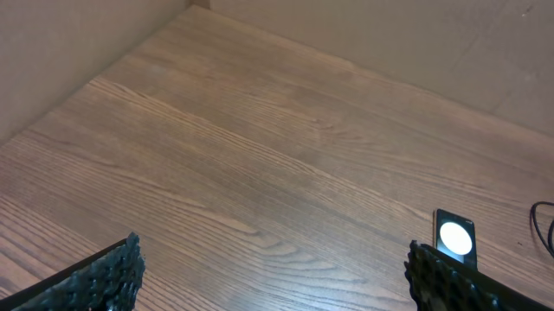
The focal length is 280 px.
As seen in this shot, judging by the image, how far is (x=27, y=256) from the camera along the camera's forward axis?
387 mm

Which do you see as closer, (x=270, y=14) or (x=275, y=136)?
(x=275, y=136)

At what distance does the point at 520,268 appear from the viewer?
18.76 inches

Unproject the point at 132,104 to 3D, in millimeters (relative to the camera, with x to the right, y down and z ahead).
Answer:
(-295, -104, 567)

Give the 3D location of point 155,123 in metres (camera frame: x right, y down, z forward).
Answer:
(-0.239, -0.063, 0.548)

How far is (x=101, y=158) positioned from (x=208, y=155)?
182 mm

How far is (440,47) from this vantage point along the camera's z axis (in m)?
0.650

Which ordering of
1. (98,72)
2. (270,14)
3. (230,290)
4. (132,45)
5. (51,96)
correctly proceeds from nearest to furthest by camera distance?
1. (230,290)
2. (51,96)
3. (98,72)
4. (132,45)
5. (270,14)

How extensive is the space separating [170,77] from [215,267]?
0.429 meters

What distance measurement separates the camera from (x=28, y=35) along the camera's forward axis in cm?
45.7

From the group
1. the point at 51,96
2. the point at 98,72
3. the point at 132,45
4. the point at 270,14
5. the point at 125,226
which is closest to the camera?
the point at 125,226

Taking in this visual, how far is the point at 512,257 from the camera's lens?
0.487 m

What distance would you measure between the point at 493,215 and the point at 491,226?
2.9 cm

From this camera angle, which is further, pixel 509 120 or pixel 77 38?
pixel 509 120

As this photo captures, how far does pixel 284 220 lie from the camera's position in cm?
46.8

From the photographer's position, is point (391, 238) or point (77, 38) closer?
point (391, 238)

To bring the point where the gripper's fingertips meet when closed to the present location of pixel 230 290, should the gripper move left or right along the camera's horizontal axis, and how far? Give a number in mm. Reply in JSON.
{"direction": "left", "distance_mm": 66}

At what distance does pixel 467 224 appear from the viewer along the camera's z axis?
504 mm

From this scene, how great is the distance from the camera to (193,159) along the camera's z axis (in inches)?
20.18

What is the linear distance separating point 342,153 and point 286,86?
213mm

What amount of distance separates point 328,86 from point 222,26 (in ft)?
1.131

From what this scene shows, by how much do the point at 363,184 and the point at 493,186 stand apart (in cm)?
28.5

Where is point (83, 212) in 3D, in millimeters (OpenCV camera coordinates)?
(-300, 87, 431)

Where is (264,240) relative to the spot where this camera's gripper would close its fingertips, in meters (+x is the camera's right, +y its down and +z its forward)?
(-0.020, 0.100, 0.349)

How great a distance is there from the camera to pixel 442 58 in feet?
2.182

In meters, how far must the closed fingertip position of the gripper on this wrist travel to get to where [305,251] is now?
0.370

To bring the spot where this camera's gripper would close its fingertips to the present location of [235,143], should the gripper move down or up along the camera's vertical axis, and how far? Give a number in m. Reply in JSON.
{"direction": "up", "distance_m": 0.057}
